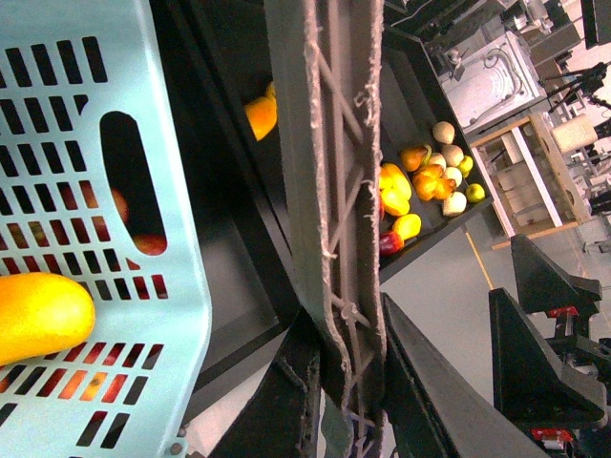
point (93,210) distance from point (331,109) (cm): 24.5
point (93,376) camera distance (cm): 25.2
point (331,372) distance from lens (cm): 7.7
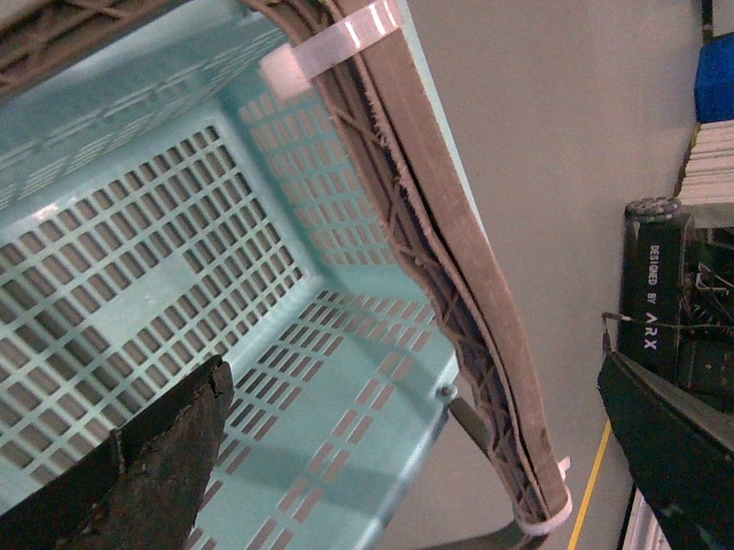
point (647,228) distance from point (670,354) (cm): 38.9
point (670,354) camera distance (cm): 131.3
point (264,429) distance from lens (cm): 36.3
